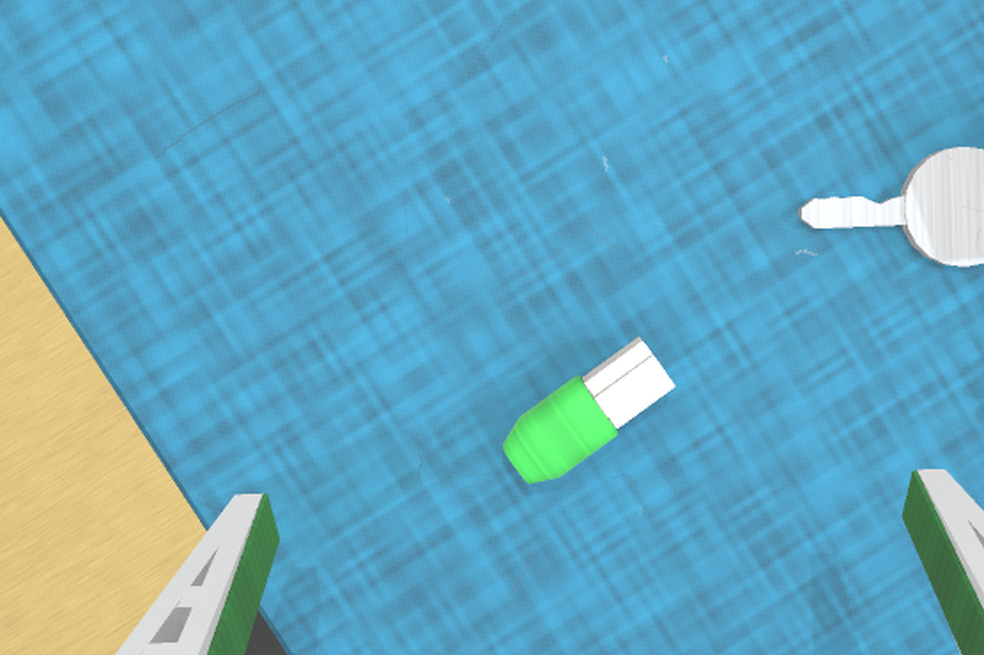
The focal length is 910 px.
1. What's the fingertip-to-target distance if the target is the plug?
Estimated at 4.2 centimetres.
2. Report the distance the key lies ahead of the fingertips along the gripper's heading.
6.9 centimetres forward.
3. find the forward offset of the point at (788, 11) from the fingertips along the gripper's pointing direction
Something like 9.2 centimetres.
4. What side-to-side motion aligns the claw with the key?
Roughly 7.7 centimetres to the right.
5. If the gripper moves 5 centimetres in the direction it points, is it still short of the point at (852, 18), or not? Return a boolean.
True
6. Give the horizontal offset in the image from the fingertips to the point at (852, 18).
Maybe 6.0 centimetres to the right.
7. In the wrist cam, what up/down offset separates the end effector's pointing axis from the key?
Moving 1.3 centimetres up aligns it.
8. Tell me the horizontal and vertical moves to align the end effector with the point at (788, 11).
4.6 centimetres to the right and 4.9 centimetres up.
